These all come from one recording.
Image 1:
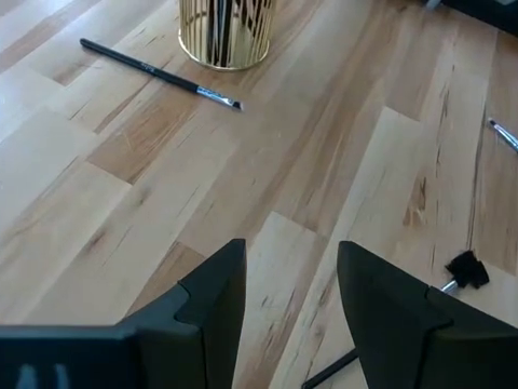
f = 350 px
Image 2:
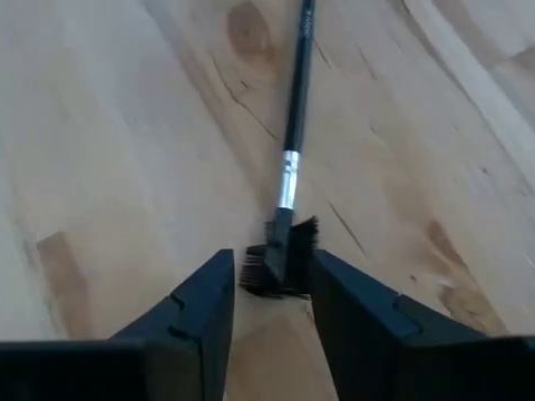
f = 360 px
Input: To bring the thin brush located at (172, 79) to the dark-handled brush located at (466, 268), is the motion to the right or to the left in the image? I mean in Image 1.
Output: Right
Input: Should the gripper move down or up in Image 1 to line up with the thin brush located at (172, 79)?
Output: Up
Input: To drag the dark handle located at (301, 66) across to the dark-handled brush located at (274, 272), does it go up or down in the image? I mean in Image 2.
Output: Down
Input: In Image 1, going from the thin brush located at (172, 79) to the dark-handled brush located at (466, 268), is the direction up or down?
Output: Down
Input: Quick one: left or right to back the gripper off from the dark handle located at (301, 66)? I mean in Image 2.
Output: Left
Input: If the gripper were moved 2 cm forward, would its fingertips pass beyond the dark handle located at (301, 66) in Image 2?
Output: No
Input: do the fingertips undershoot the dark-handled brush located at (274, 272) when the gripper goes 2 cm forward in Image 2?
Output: No
